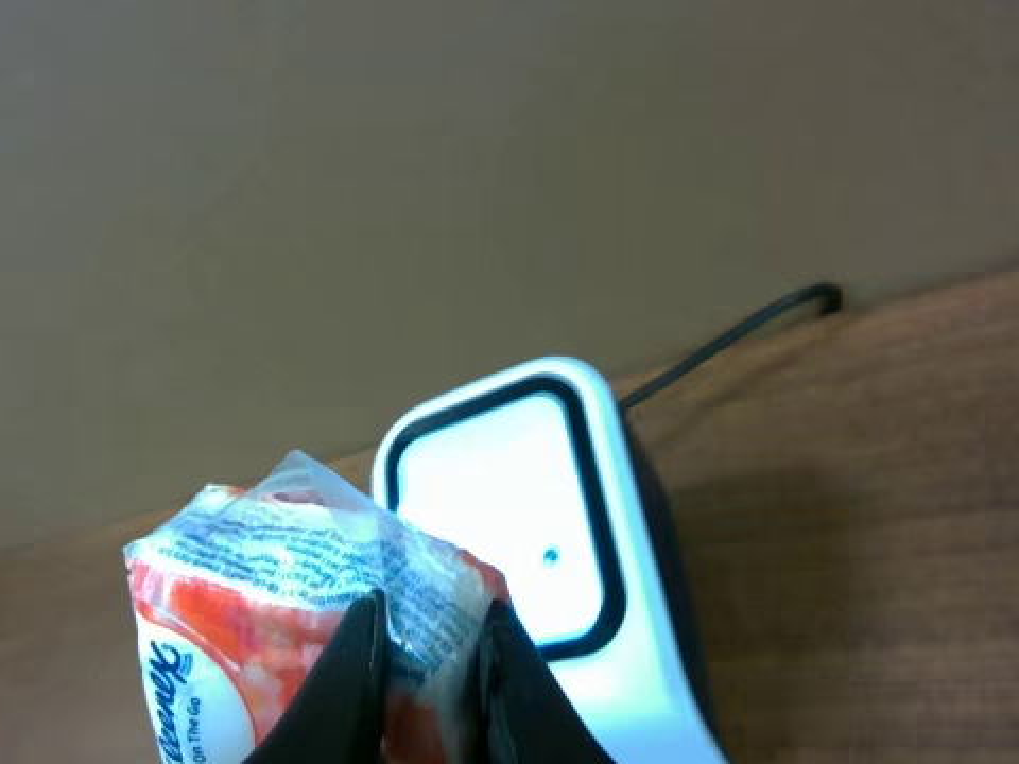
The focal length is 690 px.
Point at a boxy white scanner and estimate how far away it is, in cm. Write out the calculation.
Position in the image: (514, 474)
Edges: (447, 393), (702, 672)
Apparent size = sqrt((702 - 447)**2 + (672 - 393)**2) = 378 px
Real size ~ 11.6 cm
Depth = focal length * real size / apparent size = 690 * 11.6 / 378 = 21.2 cm
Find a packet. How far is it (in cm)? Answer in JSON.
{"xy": [255, 569], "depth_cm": 10.7}
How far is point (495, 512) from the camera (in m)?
0.213
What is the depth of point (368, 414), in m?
0.402
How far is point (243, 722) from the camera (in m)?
0.103
